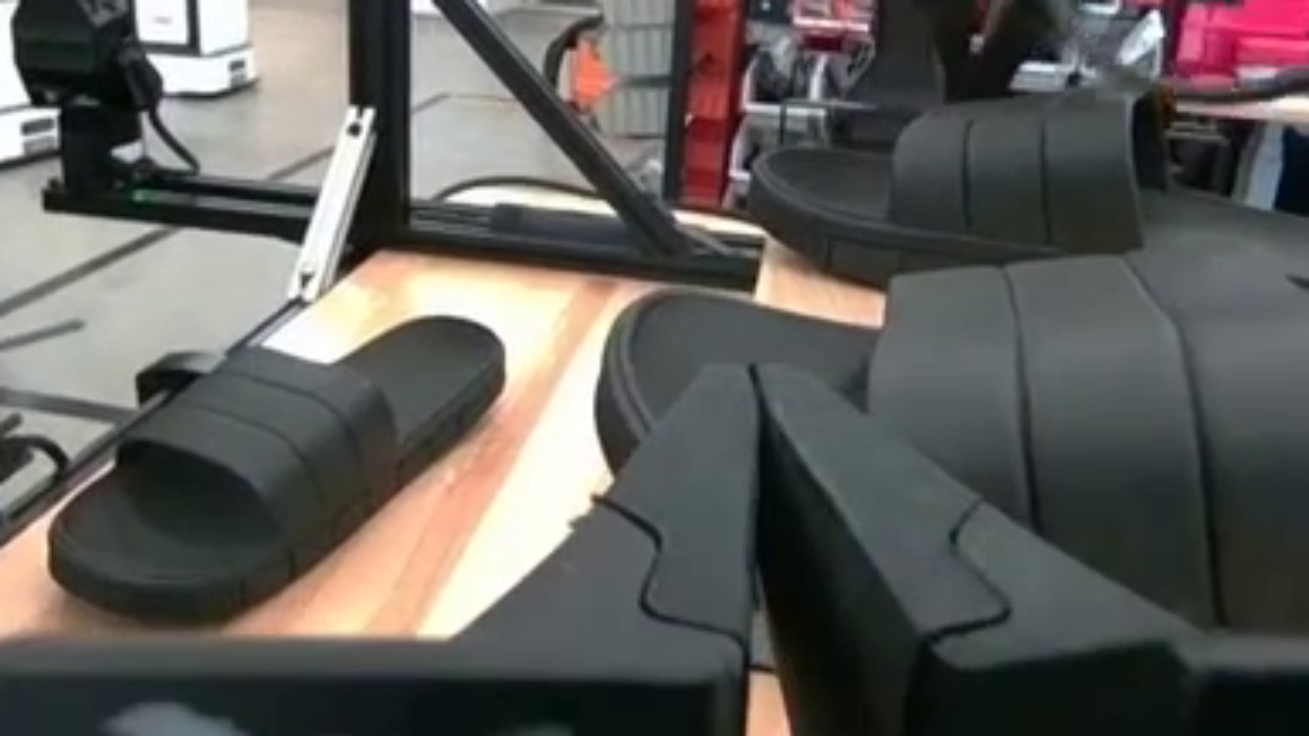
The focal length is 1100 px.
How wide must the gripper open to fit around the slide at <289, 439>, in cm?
I'd put it at 9.3 centimeters.
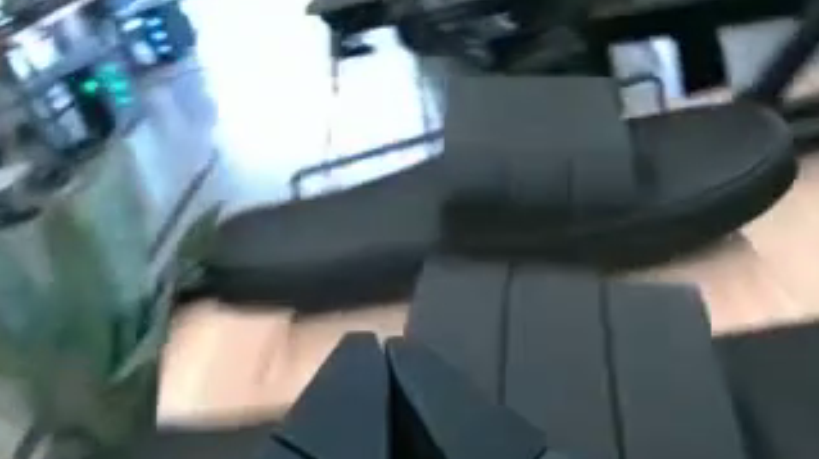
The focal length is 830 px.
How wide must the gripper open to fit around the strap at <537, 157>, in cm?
I'd put it at 7.3 centimeters.
